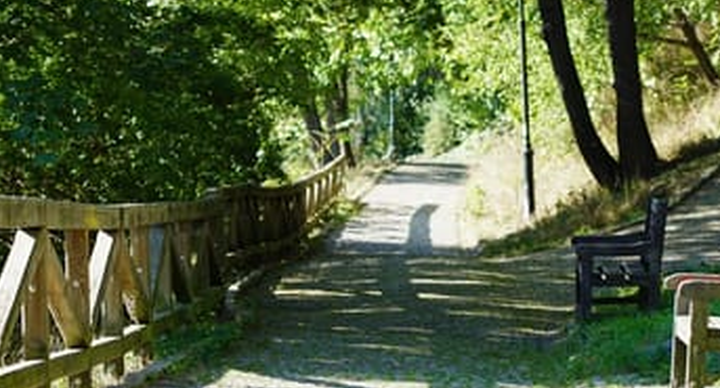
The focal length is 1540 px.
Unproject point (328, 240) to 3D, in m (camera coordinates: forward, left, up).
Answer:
(31.89, 0.65, -0.95)

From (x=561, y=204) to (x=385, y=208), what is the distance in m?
12.8

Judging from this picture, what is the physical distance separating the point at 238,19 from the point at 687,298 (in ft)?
36.4

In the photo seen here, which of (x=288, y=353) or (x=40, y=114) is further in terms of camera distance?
(x=288, y=353)

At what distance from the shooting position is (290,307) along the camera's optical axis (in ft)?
60.9

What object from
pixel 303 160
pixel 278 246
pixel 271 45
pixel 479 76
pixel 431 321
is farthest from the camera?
pixel 303 160

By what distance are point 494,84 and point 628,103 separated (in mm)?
9926

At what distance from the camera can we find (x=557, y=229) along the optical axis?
88.2 ft

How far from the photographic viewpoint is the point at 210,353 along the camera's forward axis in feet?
42.9

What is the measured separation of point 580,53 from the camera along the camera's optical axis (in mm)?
35648

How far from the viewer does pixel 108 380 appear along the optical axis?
11.0 meters

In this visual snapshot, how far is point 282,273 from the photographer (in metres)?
23.7

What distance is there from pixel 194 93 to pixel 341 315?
303 centimetres

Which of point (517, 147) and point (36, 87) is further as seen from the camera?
point (517, 147)

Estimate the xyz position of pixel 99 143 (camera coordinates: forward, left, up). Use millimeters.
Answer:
(20220, 3420, 662)

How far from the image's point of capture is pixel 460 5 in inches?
1430

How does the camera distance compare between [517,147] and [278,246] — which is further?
[517,147]

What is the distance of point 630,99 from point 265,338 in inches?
543

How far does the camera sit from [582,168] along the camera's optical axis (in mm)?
33187

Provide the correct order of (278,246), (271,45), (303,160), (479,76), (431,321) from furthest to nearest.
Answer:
(303,160) → (479,76) → (278,246) → (271,45) → (431,321)

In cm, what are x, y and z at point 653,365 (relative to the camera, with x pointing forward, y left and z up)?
(1173, -223, -130)

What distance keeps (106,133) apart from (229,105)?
5.60 feet

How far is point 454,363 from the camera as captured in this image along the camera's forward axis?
13.4m
